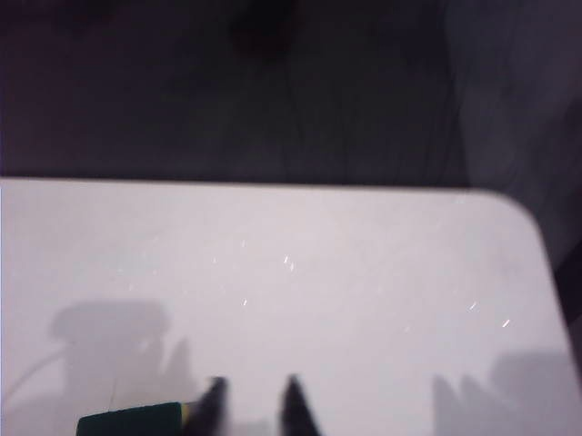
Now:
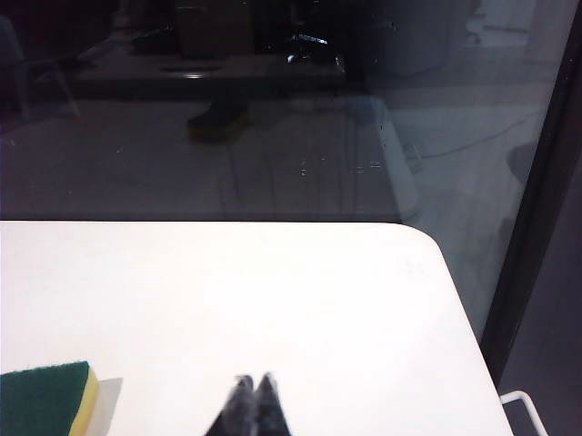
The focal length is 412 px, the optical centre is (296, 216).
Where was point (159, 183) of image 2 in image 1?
[216, 150]
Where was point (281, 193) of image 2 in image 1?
[355, 162]
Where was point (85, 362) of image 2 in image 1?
[178, 401]
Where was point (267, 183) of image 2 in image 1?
[340, 153]
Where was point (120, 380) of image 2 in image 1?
hidden
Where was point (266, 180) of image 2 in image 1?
[340, 149]
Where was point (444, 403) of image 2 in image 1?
out of view
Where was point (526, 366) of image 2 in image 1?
out of view
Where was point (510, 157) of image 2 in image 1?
out of view
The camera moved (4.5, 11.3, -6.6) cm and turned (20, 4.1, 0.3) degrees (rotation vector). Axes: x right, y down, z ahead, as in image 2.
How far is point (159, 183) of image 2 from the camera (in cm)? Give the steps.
Match in image 1: (216, 150)
Lens distortion: small
With the camera's turn undone = (216, 150) rotated by (-20, -4.1, -0.3) degrees = (184, 296)
Disparity in y = 296 - 183 = 113 px
Pixels from centre = 296 - 216 = 80 px
Depth = (focal length * move down - pixels from centre * move ahead) / disparity = (412 * 11.3 - 80 * (-6.6)) / 113 = (4655.6 - (-528)) / 113 = 5183.6 / 113 = 45.9 cm
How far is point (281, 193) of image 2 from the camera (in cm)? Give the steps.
Match in image 1: (355, 162)
Lens distortion: small
With the camera's turn undone = (355, 162) rotated by (-20, -4.1, -0.3) degrees = (326, 307)
Disparity in y = 307 - 193 = 114 px
Pixels from centre = 307 - 216 = 91 px
Depth = (focal length * move down - pixels from centre * move ahead) / disparity = (412 * 11.3 - 91 * (-6.6)) / 114 = (4655.6 - (-600.6)) / 114 = 5256.2 / 114 = 46.1 cm
